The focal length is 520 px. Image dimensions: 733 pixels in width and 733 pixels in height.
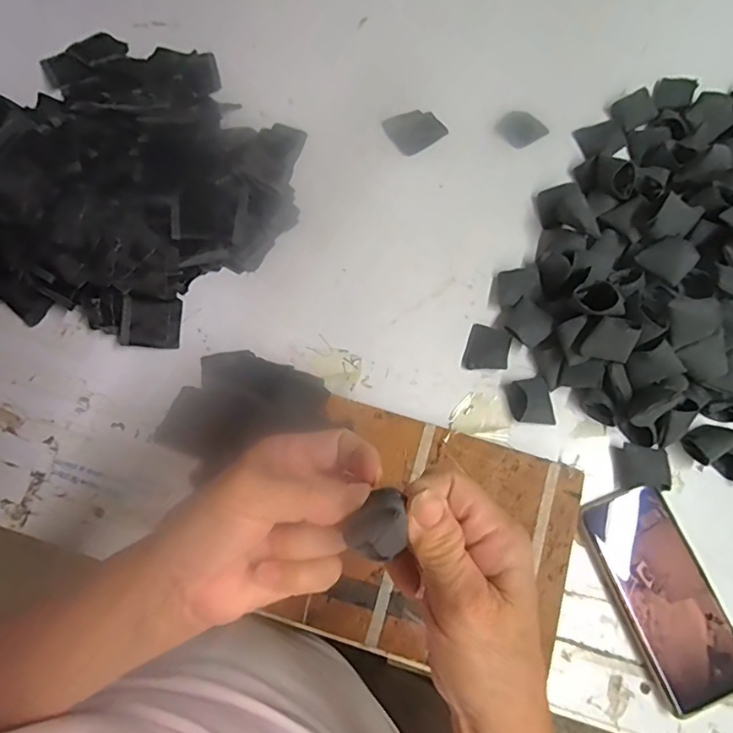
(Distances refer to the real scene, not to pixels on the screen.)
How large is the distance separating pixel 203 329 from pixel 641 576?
42.3cm

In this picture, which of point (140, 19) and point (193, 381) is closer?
point (193, 381)

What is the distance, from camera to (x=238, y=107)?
539 millimetres

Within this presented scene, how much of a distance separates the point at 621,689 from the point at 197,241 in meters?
0.500

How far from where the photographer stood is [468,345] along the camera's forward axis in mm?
475

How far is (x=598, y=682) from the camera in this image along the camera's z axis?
402 mm

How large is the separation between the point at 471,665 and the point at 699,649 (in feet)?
0.998

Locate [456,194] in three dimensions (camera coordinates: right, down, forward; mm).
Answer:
(91, -173, 520)

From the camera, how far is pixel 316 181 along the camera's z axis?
1.682ft

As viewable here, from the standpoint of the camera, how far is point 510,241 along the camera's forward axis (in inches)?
19.81

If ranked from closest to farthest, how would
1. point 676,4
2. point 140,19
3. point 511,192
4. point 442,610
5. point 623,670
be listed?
point 442,610, point 623,670, point 511,192, point 140,19, point 676,4

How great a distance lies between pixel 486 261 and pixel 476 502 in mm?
319

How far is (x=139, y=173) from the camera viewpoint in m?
0.437

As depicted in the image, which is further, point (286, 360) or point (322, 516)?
point (286, 360)

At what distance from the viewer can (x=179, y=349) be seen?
18.27 inches

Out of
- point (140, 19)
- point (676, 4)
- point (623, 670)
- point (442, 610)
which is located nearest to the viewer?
point (442, 610)

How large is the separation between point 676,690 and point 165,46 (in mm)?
758

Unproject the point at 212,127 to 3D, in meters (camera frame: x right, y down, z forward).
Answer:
(-0.137, -0.211, 0.457)

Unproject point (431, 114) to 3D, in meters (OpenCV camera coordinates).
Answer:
(0.068, -0.266, 0.545)

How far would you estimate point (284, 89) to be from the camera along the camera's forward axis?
1.804 ft

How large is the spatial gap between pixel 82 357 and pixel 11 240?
0.109 metres

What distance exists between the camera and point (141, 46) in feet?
1.823

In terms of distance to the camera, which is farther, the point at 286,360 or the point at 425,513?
the point at 286,360
